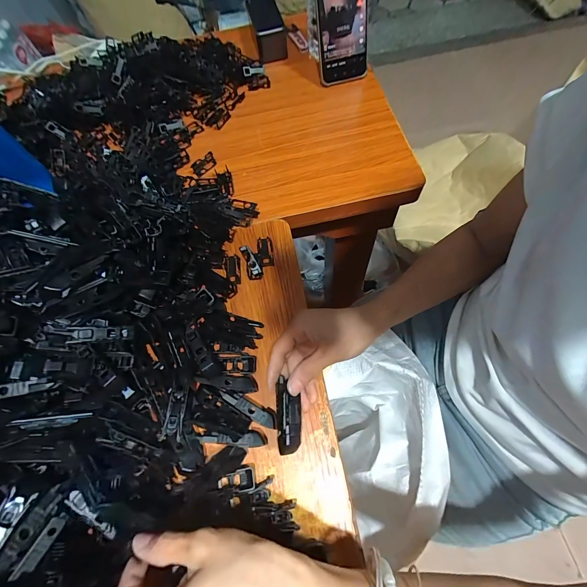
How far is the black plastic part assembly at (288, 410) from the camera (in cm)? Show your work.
Endpoints: (283, 376), (285, 455)
Real span ≈ 7.4 cm
Apparent span = sqrt((285 - 283)^2 + (455 - 376)^2) = 79 px
Focal length ≈ 300 px
Depth = focal length * real span / apparent span = 300 * 7.4 / 79 = 28.1 cm
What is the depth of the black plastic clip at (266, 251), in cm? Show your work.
Endpoints: (263, 237), (266, 266)
Real span ≈ 3.7 cm
Apparent span = sqrt((266 - 263)^2 + (266 - 237)^2) = 29 px
Depth = focal length * real span / apparent span = 300 * 3.7 / 29 = 38.3 cm
